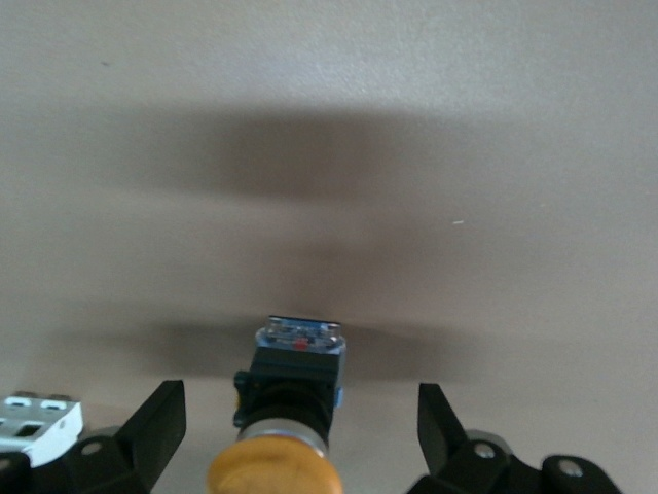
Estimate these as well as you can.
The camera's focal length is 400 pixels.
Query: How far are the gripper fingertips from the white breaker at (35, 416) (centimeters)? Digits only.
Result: 12.7
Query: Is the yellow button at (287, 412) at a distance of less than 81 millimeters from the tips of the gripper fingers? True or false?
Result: true
